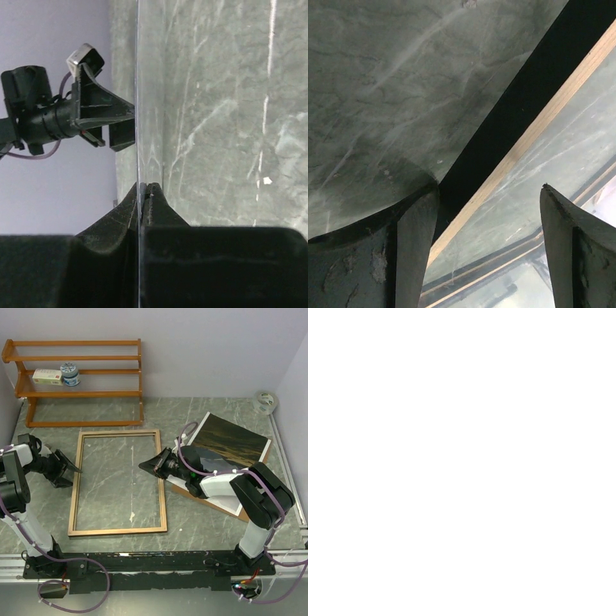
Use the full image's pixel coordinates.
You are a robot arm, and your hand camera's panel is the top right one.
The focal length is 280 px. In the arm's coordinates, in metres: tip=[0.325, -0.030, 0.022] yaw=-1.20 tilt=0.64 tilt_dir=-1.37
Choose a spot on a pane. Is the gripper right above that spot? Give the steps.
Pane: pixel (612, 128)
Spot straight below the gripper: (486, 188)
Offset right in the picture ≈ 0.164 m
Offset up in the picture ≈ -0.086 m (measured parallel to the ground, though from here the point appears above the landing spot)
Picture right, in the arm's axes = (cos(yaw), sin(yaw)) = (cos(-1.20), sin(-1.20)) = (0.362, -0.932)
Picture up, in the arm's axes = (-sin(yaw), cos(yaw)) = (0.932, 0.362)
Move = offset right × picture right + offset up × picture up = 0.164 × (0.362, -0.932) + (-0.086) × (0.932, 0.362) = (-0.021, -0.184) m
Target = tip + move = (0.325, -0.030) + (-0.021, -0.184) = (0.304, -0.214) m
Length of the move = √((-0.021)² + (-0.184)²) = 0.185 m
Lined up (within 0.02 m)? 0.185 ≥ 0.02, so no
